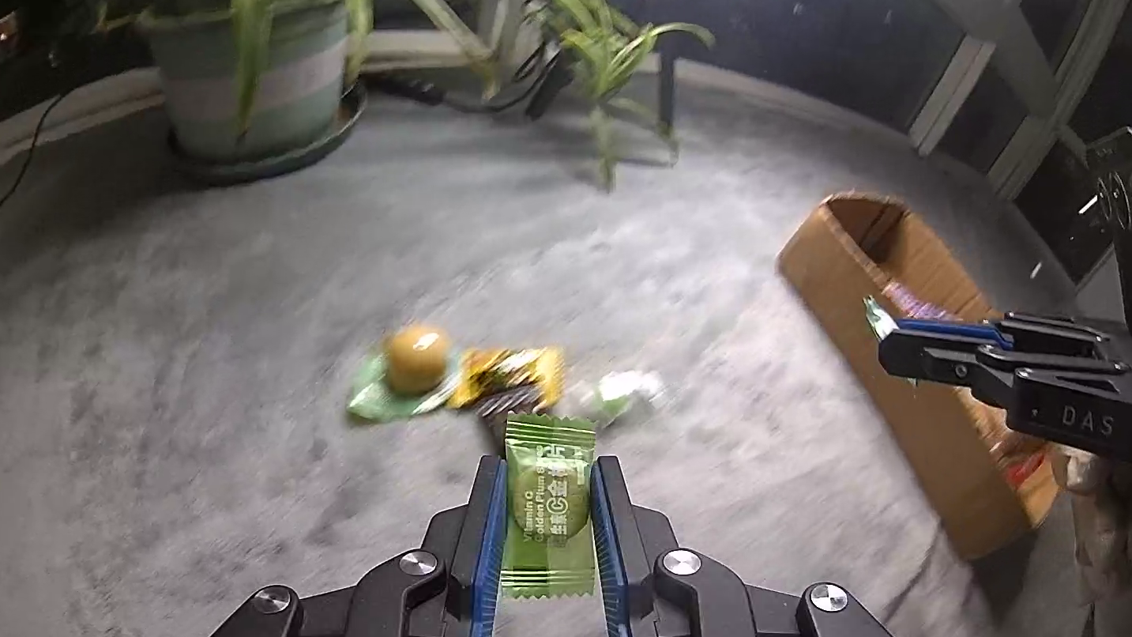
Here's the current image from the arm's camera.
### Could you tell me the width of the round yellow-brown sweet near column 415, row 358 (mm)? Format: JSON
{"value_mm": 27}

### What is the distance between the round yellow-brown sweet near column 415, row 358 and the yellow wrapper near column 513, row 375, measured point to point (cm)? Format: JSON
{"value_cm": 4.3}

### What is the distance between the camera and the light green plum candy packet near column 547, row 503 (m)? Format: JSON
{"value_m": 0.118}

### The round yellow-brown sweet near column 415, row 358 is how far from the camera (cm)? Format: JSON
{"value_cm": 19.2}

